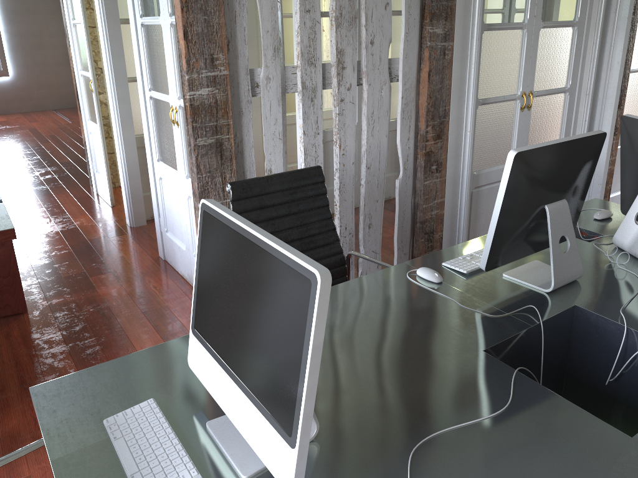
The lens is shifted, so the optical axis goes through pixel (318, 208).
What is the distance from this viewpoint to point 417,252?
3.16 metres

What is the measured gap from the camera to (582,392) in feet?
5.77

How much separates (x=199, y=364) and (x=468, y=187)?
2.29 metres

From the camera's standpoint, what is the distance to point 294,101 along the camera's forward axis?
7.41 metres

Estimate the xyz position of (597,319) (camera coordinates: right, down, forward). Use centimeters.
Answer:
(84, 34, 166)

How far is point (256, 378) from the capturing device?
1.05 metres

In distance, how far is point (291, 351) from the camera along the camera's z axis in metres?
0.94

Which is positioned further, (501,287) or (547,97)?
(547,97)

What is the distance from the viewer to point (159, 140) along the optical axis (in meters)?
3.50

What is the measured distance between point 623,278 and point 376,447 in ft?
3.90

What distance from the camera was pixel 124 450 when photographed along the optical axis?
1158mm

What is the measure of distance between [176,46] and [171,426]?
7.31 feet

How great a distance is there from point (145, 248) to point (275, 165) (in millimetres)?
1999

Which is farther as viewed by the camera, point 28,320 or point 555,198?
point 28,320

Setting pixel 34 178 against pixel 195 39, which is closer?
pixel 195 39

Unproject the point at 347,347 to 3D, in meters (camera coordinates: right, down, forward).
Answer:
(0.08, 0.38, 1.52)

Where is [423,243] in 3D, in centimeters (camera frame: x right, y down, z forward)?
(59, 20, 314)

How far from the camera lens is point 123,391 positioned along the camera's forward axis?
136cm

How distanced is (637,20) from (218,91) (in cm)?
299

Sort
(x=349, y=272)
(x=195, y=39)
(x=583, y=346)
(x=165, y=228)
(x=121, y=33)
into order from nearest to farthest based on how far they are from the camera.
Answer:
(x=583, y=346), (x=195, y=39), (x=349, y=272), (x=165, y=228), (x=121, y=33)

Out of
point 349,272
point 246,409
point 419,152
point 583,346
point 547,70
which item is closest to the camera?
point 246,409

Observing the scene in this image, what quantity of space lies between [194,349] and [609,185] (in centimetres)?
365

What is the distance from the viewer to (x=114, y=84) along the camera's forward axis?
4.15 meters
